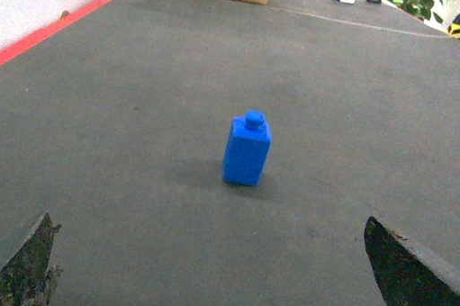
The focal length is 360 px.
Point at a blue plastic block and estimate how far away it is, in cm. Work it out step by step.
Position in the image: (250, 137)
Endpoints: (238, 183), (256, 111)
Span in pixels = sqrt((256 - 238)**2 + (183 - 111)**2) = 74 px
Physical span ~ 9.4 cm
Depth = focal length * physical span / span in pixels = 360 * 9.4 / 74 = 45.7 cm
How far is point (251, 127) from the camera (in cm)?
43.2
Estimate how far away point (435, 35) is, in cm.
144.3
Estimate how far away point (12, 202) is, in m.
0.394
